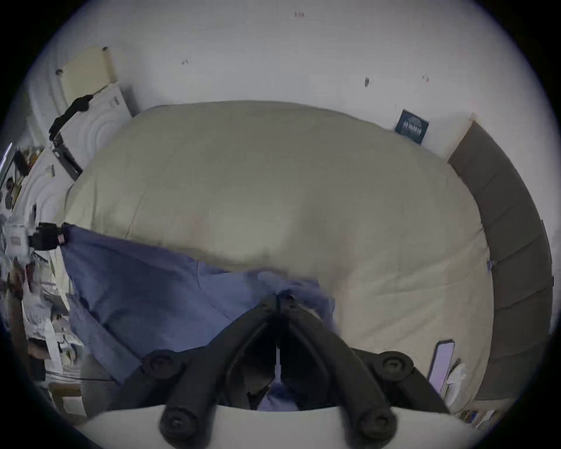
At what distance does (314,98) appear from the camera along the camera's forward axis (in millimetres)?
649

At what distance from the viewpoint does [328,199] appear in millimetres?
356

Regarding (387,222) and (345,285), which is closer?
(345,285)

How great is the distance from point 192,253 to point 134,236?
0.178 metres

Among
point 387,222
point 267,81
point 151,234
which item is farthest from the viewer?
point 267,81

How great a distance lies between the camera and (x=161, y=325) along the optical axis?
8.05 inches

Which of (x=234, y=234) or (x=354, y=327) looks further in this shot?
(x=234, y=234)

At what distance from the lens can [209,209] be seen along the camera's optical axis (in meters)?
0.331

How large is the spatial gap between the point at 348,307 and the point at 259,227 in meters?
0.218

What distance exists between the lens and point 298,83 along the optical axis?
602 mm

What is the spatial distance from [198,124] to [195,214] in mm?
461

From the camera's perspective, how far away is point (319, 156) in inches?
17.05

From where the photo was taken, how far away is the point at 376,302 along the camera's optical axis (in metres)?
0.250

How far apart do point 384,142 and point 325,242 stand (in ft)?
1.729

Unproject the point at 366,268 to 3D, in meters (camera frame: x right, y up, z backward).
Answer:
(0.163, -0.082, -0.282)

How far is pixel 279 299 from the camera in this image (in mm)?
96

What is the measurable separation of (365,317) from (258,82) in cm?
99.8

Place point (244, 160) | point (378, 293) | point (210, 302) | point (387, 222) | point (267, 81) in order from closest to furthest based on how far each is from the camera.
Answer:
point (210, 302) → point (378, 293) → point (387, 222) → point (244, 160) → point (267, 81)

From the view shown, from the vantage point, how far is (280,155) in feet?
1.396

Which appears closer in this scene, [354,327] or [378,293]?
[354,327]

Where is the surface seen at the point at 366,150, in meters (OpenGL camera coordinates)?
(0.284, 0.245, -0.469)

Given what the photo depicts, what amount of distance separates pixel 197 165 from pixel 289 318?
45.1 cm

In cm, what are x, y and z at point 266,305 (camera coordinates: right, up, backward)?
(-0.8, -4.8, -9.0)
